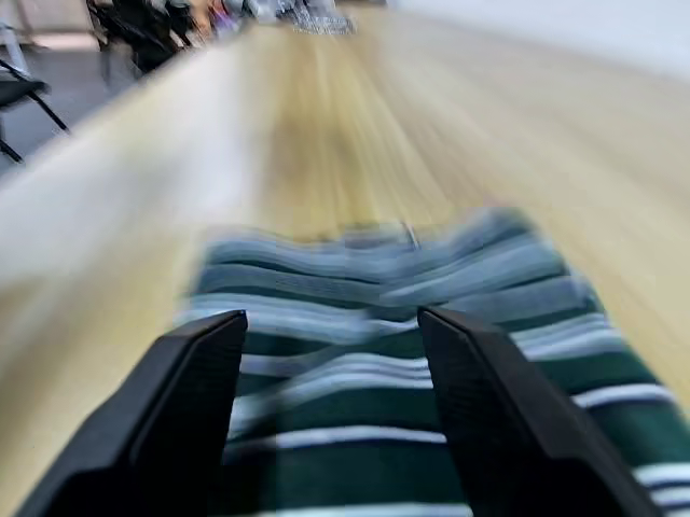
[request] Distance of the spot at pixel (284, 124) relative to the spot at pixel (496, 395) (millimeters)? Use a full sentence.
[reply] The segment joining the spot at pixel (496, 395) and the spot at pixel (284, 124) has a length of 308 millimeters.
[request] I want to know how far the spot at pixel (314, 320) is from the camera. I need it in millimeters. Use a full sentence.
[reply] The range from the camera to the spot at pixel (314, 320) is 132 millimeters.
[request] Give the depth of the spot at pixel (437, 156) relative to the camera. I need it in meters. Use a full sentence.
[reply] The spot at pixel (437, 156) is at a depth of 0.265 meters.
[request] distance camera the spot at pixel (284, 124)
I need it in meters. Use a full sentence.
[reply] The estimated depth of the spot at pixel (284, 124) from the camera is 0.307 meters.
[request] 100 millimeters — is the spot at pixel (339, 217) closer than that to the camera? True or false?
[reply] False.
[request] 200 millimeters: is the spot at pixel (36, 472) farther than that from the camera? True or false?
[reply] False.
